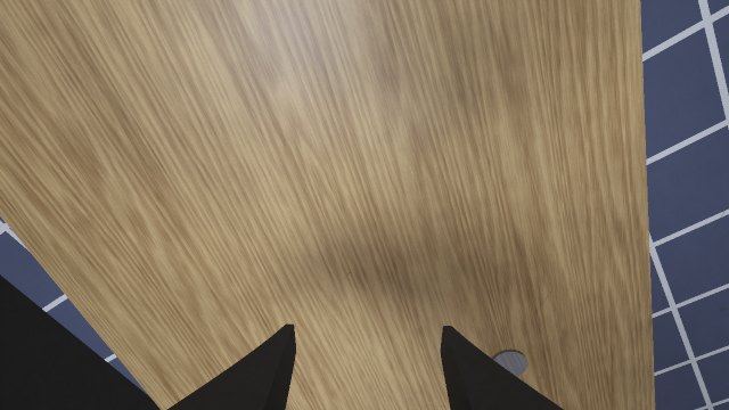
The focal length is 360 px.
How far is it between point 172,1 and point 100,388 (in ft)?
1.843

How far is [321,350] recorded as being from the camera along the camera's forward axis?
18.2 centimetres

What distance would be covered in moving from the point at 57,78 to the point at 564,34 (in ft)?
0.588

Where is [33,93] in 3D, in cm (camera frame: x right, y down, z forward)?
(-12.2, -4.1, 13.4)

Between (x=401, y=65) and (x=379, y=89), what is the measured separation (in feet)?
0.036

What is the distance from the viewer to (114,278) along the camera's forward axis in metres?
0.167

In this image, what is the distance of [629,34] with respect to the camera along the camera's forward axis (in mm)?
122

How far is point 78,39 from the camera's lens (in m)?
0.126

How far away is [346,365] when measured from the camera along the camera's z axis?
186mm

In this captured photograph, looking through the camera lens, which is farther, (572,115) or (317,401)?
(317,401)

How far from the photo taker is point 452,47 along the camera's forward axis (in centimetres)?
12.5

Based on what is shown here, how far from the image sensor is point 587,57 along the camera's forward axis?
125mm

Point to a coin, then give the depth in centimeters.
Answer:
(512, 361), 18.0 centimeters

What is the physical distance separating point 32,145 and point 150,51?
64 mm

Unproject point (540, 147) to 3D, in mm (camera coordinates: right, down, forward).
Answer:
(67, -22, 138)

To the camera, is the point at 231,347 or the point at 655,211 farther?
the point at 231,347

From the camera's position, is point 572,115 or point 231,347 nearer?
point 572,115

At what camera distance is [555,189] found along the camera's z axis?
145 mm
